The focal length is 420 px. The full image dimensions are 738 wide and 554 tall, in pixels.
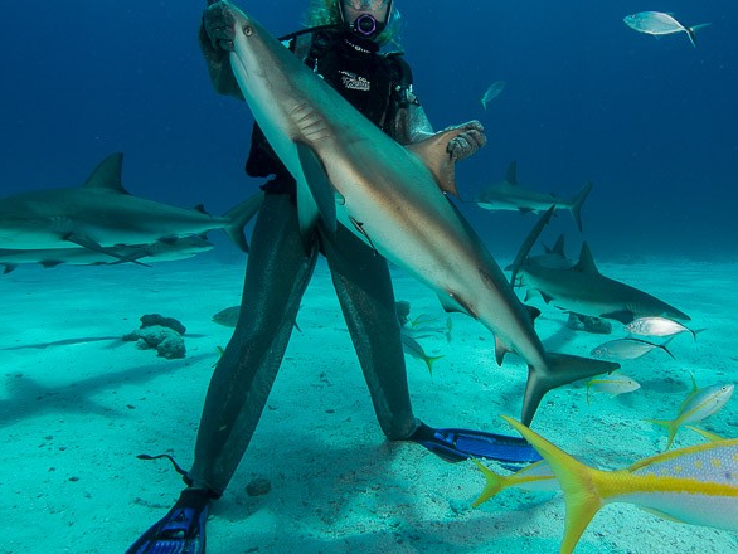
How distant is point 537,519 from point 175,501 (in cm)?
225

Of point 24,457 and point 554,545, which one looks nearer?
point 554,545

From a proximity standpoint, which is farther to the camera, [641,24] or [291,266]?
[641,24]

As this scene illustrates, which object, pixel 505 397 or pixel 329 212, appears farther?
pixel 505 397

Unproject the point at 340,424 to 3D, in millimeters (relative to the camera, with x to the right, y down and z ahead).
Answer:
(-206, 1254, 3809)

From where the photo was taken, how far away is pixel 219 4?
6.36 ft

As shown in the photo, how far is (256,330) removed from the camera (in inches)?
118

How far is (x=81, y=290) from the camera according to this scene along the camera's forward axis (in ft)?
41.8

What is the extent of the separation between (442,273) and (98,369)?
187 inches

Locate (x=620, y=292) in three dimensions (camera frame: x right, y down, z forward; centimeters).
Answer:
(244, 13, 385)

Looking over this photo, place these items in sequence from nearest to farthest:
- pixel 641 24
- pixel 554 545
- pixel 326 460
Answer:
pixel 554 545
pixel 326 460
pixel 641 24

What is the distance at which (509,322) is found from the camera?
78.9 inches

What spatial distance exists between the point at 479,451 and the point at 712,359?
3.87 meters

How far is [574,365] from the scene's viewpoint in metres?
2.21

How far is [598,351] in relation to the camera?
3717 mm

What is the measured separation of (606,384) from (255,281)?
3.01 meters

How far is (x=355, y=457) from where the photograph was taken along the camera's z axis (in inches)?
130

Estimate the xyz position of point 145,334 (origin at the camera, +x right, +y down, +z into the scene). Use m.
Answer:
(-2.83, 0.69, 5.90)

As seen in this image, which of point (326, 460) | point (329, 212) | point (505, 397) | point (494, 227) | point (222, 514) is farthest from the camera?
point (494, 227)

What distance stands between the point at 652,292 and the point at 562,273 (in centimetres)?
705

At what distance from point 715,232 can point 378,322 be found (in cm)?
4428

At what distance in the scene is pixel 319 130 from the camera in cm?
190

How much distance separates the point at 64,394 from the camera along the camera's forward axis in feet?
14.6
